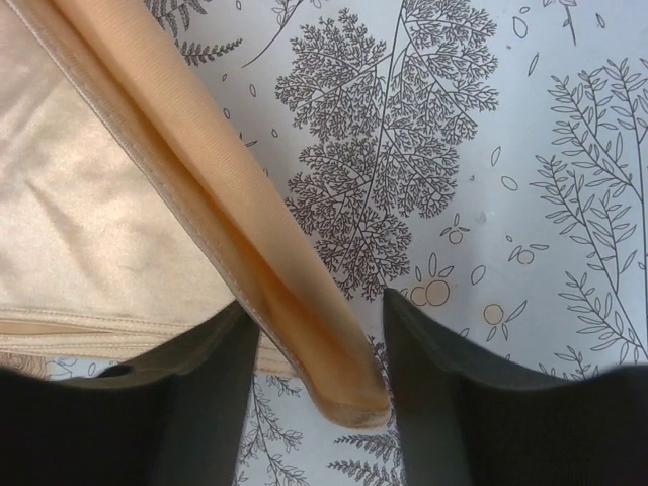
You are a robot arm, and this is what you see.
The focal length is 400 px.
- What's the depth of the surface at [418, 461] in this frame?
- 89 millimetres
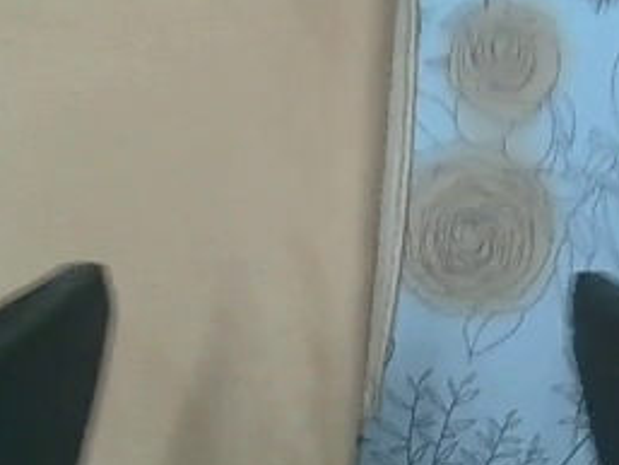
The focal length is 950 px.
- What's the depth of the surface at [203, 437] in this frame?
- 223 millimetres
